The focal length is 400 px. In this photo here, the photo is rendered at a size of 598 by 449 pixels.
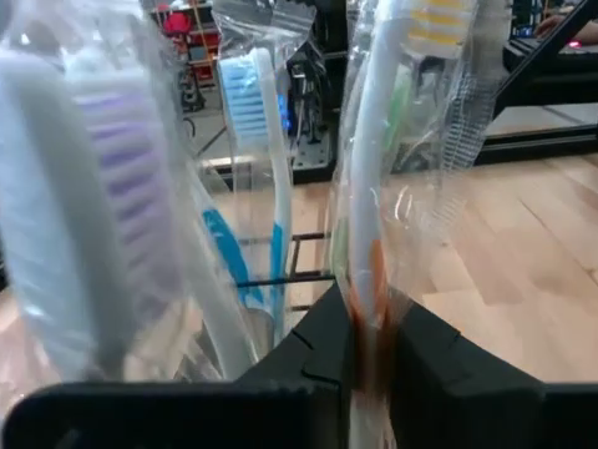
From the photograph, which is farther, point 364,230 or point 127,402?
point 364,230

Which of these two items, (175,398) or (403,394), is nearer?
(175,398)

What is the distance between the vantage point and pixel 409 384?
2.87 inches

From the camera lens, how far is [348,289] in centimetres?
8.7

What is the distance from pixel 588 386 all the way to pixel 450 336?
3.8cm

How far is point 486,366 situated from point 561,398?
29 millimetres

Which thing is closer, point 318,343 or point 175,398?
point 175,398

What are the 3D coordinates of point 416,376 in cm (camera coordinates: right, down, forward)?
(2.1, 2.6, 6.9)

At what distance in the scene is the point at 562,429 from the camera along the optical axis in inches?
1.36

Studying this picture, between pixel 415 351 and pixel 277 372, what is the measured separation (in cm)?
2.5

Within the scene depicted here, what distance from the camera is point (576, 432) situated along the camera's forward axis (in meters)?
0.035

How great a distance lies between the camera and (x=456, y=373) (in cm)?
5.9

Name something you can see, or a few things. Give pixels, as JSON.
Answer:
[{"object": "wrapped white toothbrush", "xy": [375, 187]}, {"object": "blue-and-white toothbrush", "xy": [275, 149]}]

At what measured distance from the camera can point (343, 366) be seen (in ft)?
0.210

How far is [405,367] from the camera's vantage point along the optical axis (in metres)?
0.075

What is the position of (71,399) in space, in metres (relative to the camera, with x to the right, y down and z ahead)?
(-0.020, 0.015, 0.036)

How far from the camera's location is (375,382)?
86mm
